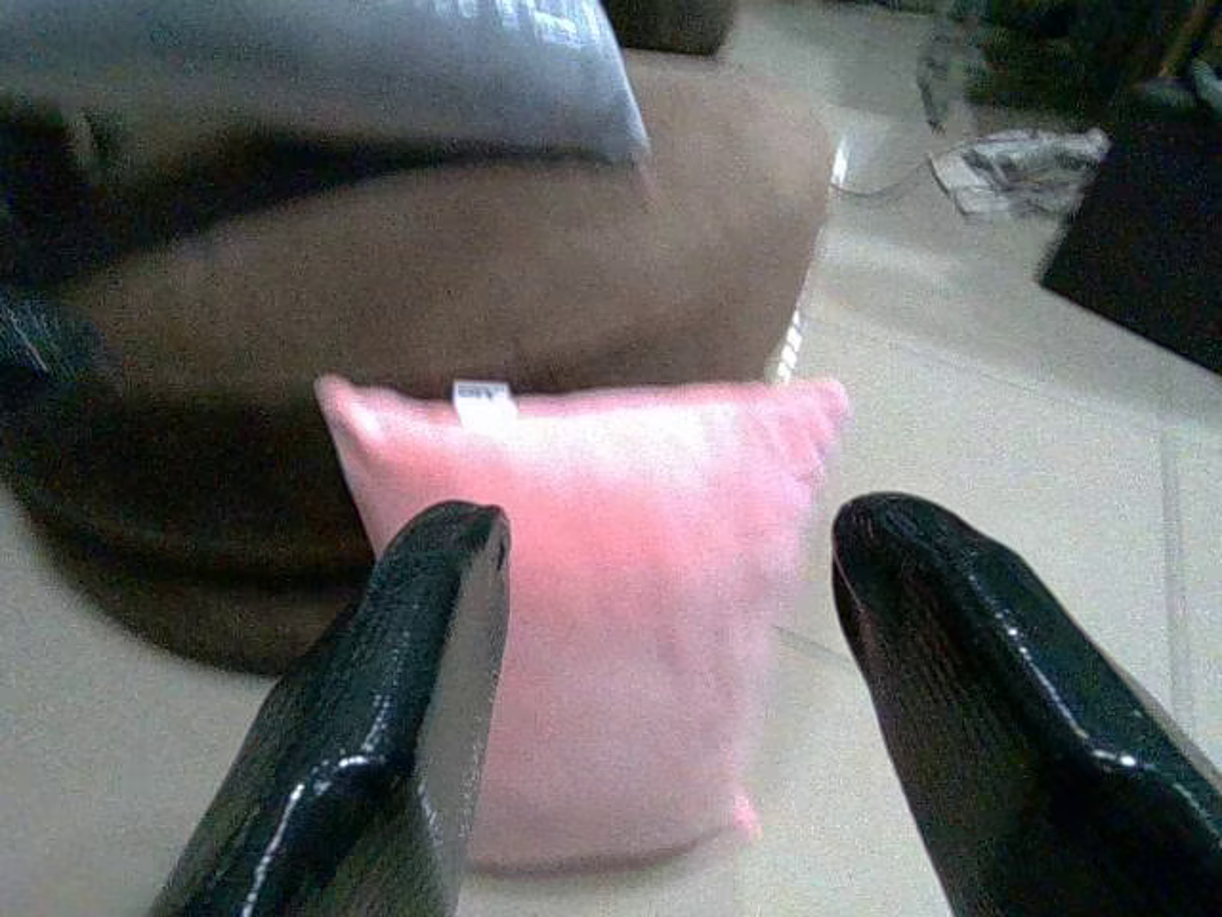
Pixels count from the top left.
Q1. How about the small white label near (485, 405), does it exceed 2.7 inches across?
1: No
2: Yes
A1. 1

